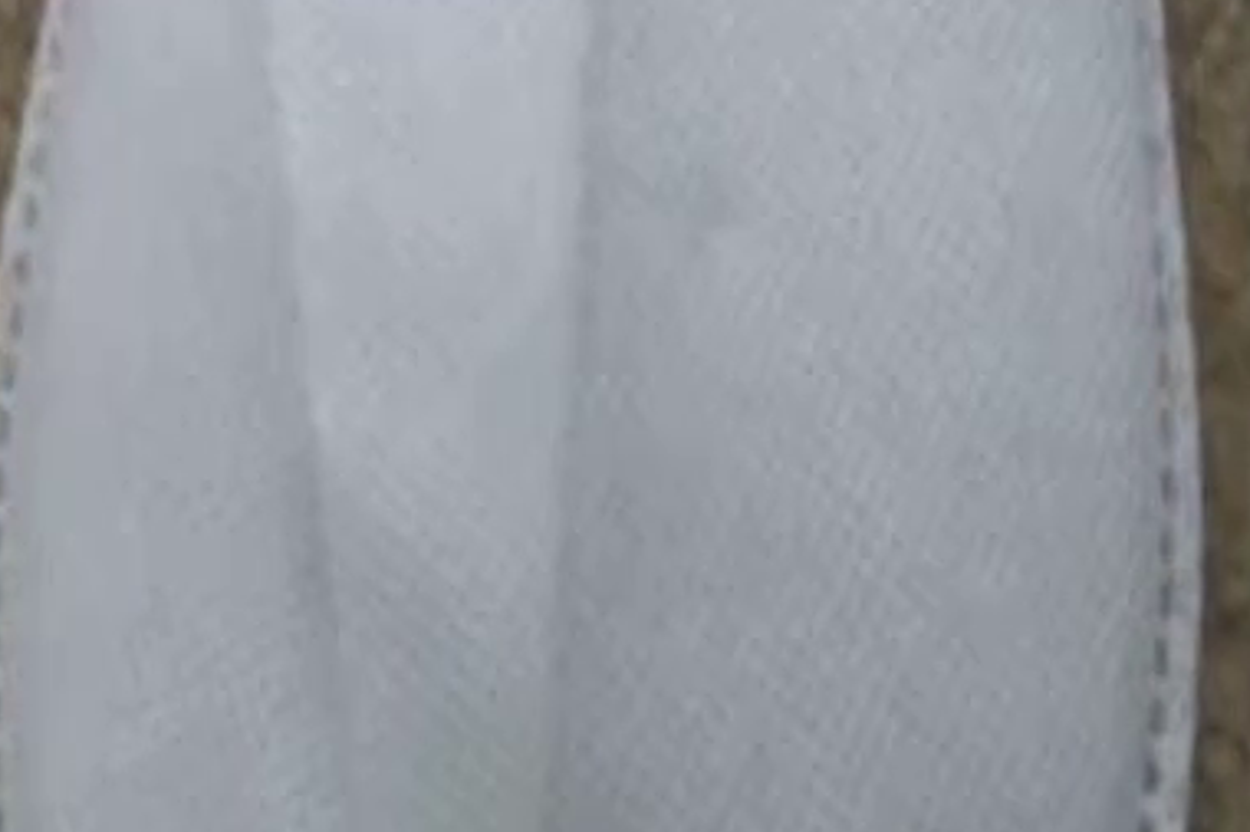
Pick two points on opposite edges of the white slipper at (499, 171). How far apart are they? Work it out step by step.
Physical size ~ 10.8 cm
Edge pixels: (18, 171), (1175, 171)
Size in pixels = 1175 - 18 = 1157 px
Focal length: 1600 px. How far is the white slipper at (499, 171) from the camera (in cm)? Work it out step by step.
Distance = focal length * physical size / size in pixels = 1600 * 10.8 / 1157 = 14.9 cm
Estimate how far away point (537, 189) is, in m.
0.146
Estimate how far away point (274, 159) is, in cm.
14.8
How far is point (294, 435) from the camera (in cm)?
14.6
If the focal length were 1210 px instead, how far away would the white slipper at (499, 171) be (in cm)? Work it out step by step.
Distance = focal length * physical size / size in pixels = 1210 * 10.8 / 1157 = 11.3 cm
